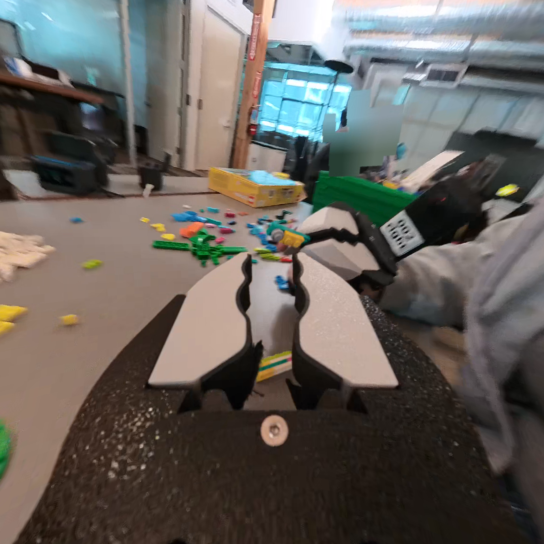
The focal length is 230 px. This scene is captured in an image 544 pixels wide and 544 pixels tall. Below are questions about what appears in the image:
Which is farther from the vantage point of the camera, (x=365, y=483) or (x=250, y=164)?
(x=250, y=164)

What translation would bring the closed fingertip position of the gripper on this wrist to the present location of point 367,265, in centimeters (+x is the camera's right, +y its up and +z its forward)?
(7.7, -0.4, 4.3)

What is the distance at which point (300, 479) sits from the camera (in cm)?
4.3

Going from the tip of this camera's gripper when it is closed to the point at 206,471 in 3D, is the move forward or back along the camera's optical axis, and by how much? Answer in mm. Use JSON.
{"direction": "back", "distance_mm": 100}

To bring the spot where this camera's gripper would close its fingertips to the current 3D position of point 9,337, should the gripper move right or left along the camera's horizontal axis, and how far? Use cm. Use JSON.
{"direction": "left", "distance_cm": 19.3}

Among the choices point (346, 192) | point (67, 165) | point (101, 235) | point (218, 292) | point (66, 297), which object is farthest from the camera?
point (346, 192)

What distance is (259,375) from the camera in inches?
7.09

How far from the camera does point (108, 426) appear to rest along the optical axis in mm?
53

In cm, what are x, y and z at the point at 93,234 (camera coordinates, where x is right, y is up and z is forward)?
(-24.6, 5.2, 31.5)

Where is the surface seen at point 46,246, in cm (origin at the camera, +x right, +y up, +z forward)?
(-25.9, 3.0, 26.2)

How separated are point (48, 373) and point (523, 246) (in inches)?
17.65

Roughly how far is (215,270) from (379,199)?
0.547 metres

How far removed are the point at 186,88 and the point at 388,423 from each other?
5.023 m

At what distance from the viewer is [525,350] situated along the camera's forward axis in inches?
9.20

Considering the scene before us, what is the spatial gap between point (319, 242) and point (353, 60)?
680.6 cm

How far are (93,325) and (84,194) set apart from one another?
357mm

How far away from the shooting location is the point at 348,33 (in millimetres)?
4283

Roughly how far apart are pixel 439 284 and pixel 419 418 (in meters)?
0.318

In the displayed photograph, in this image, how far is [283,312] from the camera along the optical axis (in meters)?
0.268

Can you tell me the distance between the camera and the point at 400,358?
0.069 metres

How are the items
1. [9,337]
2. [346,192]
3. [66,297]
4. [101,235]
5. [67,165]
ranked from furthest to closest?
[346,192], [67,165], [101,235], [66,297], [9,337]

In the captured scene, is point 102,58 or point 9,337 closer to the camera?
point 9,337

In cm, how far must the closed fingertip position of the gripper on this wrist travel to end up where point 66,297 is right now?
20.5

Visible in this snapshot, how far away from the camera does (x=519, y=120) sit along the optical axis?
428.4 cm

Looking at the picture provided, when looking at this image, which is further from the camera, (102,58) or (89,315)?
(102,58)

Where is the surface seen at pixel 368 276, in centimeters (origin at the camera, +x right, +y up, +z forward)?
(7.5, -0.3, 17.8)

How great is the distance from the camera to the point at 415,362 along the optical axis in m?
0.068
